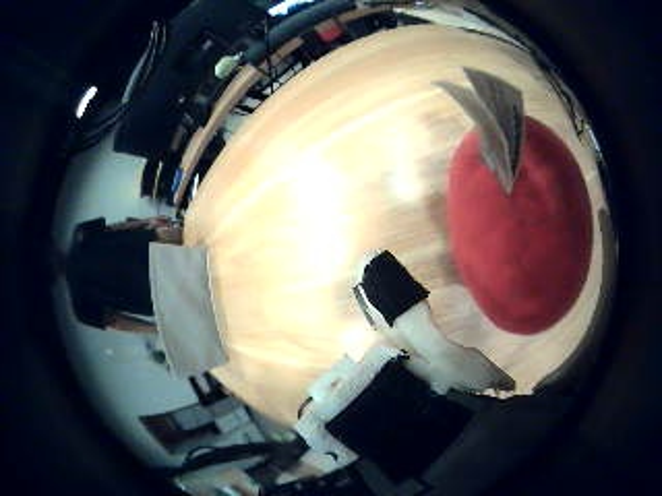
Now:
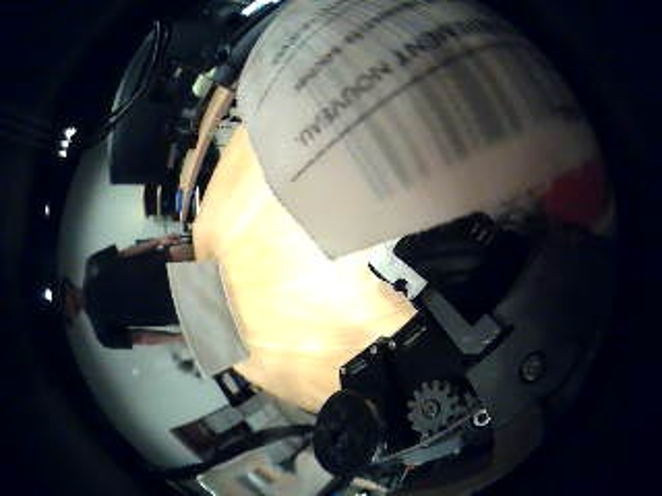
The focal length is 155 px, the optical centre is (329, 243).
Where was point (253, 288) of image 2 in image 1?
[243, 285]
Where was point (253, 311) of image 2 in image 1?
[239, 312]
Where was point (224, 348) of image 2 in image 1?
[201, 349]
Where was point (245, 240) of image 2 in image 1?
[242, 229]
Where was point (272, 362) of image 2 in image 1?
[250, 371]
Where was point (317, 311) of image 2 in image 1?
[325, 322]
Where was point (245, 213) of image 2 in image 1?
[247, 198]
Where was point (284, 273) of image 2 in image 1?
[287, 272]
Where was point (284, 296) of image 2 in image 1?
[282, 300]
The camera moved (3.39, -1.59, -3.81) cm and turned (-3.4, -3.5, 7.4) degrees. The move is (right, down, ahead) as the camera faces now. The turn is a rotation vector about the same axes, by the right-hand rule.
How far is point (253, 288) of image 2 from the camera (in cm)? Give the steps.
Same point in image 1: (243, 285)
Lens distortion: too large to triangulate
Depth by eye ≈ 31.0 cm
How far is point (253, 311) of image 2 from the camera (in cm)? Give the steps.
Same point in image 1: (239, 312)
Lens distortion: too large to triangulate
Depth by eye ≈ 32.6 cm
